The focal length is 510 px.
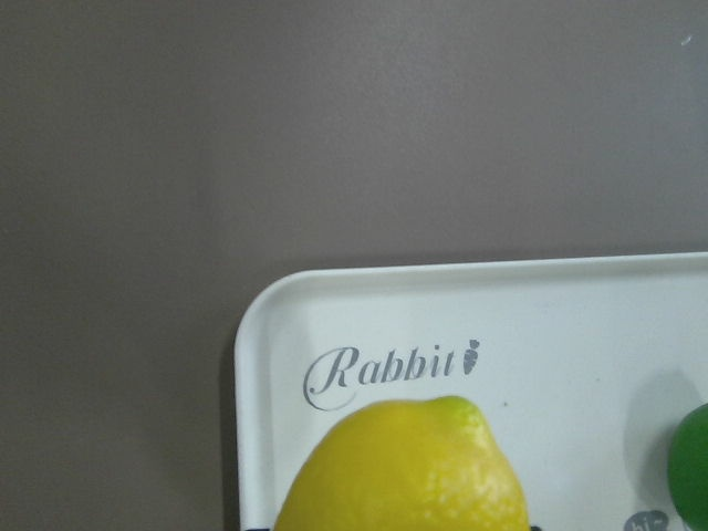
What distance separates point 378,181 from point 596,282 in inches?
5.12

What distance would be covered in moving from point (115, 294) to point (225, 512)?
102 mm

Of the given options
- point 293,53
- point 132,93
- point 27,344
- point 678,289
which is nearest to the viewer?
point 27,344

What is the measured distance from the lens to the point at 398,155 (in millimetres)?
256

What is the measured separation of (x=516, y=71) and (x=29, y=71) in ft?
0.774

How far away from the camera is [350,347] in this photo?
23.6cm

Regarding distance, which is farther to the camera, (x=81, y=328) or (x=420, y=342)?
(x=420, y=342)

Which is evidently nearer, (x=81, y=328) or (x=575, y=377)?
(x=81, y=328)

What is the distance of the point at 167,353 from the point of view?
21.7 centimetres

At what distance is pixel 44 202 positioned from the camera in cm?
21.3

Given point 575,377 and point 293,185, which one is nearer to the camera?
point 293,185

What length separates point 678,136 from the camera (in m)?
0.304

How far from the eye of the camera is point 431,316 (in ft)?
0.816

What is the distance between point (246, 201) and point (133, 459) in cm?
11.8

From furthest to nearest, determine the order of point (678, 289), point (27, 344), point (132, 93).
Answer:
point (678, 289), point (132, 93), point (27, 344)

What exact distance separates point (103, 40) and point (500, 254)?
0.212 meters

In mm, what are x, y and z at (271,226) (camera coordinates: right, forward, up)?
(-38, 236, 19)

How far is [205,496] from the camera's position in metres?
0.213

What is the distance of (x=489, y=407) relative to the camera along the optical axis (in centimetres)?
25.0

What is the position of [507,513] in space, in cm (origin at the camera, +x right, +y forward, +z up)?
(5.4, 18.3, -8.8)

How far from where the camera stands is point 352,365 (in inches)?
9.28

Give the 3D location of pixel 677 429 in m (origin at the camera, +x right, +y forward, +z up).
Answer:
(0.171, 0.271, -0.085)

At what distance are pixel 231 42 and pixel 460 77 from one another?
0.385 feet
